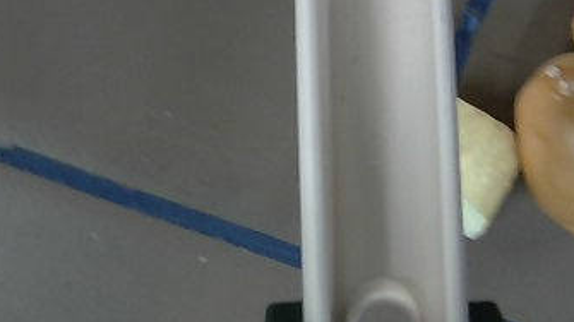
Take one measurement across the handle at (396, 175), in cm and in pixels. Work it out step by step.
Real size ≈ 2.8 cm
Edges: (301, 179), (455, 174)
Size in the image = sqrt((455 - 301)^2 + (179 - 174)^2) = 154 px
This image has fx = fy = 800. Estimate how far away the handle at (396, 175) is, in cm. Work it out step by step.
Distance from the camera = focal length * real size / size in the image = 800 * 2.8 / 154 = 14.5 cm
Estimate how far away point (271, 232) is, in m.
0.418
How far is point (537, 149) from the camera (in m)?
0.358
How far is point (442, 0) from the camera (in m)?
0.153
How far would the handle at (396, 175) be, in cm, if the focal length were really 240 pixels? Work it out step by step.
Distance from the camera = focal length * real size / size in the image = 240 * 2.8 / 154 = 4.4 cm
